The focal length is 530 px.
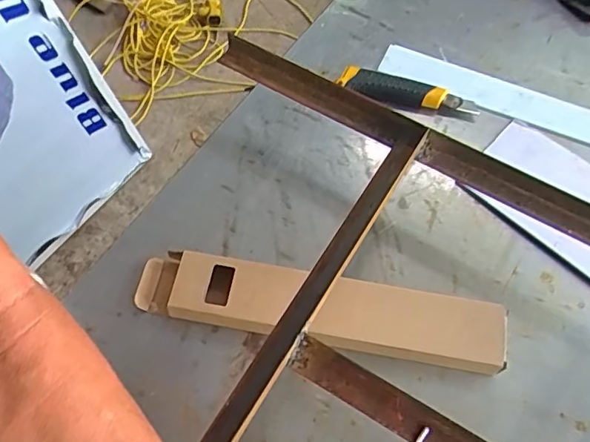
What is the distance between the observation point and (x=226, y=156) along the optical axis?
0.616 meters

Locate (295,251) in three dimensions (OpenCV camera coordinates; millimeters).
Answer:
(0, 32, 550)

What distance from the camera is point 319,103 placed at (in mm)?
545

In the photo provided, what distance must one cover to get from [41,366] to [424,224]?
1.328 ft

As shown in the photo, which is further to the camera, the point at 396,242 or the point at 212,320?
the point at 396,242

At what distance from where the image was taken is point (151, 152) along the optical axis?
4.932 feet

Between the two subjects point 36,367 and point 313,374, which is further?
point 313,374

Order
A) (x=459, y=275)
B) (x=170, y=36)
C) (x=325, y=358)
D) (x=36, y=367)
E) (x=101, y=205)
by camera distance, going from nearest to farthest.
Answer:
1. (x=36, y=367)
2. (x=325, y=358)
3. (x=459, y=275)
4. (x=101, y=205)
5. (x=170, y=36)

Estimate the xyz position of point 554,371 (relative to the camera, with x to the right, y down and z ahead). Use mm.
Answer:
(244, 142, 499)

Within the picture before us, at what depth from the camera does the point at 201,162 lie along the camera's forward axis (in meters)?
0.605

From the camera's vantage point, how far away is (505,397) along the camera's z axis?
1.591ft

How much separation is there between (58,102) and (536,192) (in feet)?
3.821

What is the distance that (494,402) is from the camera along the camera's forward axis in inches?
18.94

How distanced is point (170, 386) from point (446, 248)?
0.309 meters

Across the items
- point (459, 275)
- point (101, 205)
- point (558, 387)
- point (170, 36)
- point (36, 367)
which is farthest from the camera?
point (170, 36)

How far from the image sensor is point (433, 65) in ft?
2.253

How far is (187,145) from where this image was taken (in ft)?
5.051

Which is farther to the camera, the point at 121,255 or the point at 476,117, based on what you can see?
the point at 476,117

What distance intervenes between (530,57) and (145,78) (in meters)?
1.238

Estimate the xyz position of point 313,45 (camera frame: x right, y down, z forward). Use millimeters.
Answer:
(27, -264, 797)

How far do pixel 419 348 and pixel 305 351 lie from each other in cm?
12.3

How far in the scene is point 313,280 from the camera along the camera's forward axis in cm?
45.0

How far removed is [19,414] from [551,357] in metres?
0.453
